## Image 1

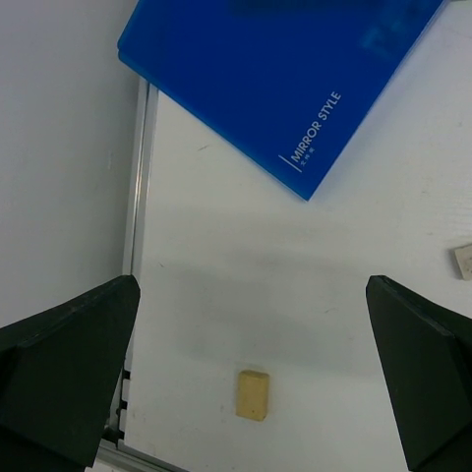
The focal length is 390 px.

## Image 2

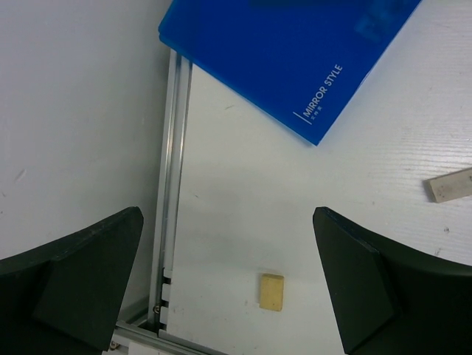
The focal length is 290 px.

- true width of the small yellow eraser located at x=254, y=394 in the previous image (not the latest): 2.3 centimetres
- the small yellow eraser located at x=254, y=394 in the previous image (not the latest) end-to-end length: 3.4 centimetres
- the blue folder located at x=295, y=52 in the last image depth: 27.5 centimetres
